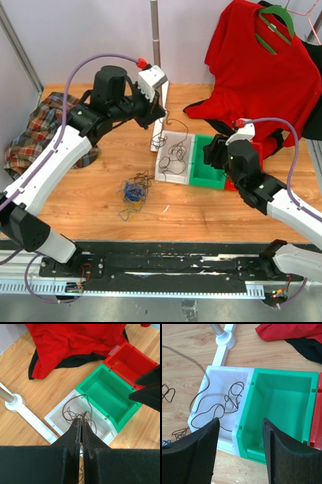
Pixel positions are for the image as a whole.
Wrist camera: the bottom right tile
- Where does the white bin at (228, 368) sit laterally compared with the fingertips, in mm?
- Left: 36 millimeters
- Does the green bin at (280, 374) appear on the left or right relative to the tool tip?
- Right
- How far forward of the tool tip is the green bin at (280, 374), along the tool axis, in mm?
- 135 millimeters
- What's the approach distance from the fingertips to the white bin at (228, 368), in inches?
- 7.1 inches
